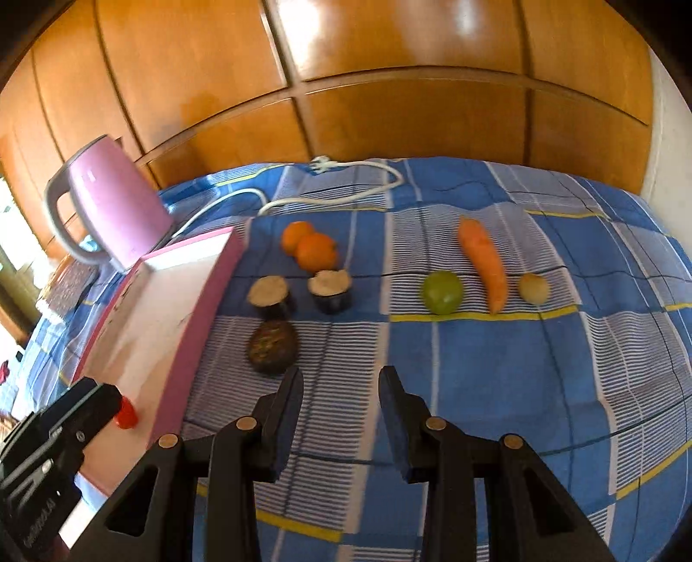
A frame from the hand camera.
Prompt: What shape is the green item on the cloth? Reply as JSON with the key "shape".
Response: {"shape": "round"}

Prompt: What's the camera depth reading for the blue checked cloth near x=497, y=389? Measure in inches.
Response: 5.6 inches.

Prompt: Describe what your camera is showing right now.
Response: A black two-fingered gripper is reaching over a cloth-covered table with produce-like items scattered on it, a shallow tray and a kettle to the left, and wooden panelling behind.

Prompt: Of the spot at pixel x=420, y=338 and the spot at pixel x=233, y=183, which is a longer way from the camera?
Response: The spot at pixel x=233, y=183.

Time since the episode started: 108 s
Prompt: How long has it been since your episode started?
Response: 108 seconds

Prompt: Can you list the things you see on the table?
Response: I see a kettle with a white cord, a tray with a small red item in it, a carrot, and several round or stubby fruit- and vegetable-like items.

